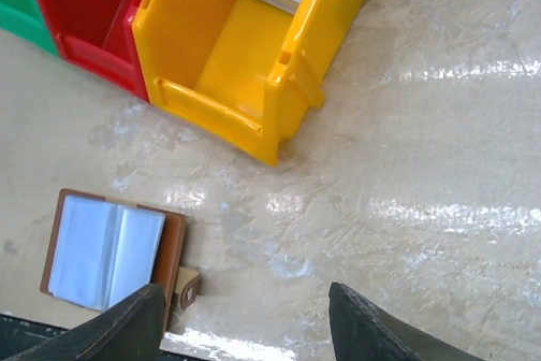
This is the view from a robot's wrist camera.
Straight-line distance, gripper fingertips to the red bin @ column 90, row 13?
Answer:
341 millimeters
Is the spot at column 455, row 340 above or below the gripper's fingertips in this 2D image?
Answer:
below
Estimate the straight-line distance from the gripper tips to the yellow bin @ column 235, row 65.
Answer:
245 millimeters
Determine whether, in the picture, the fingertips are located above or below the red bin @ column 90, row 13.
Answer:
below
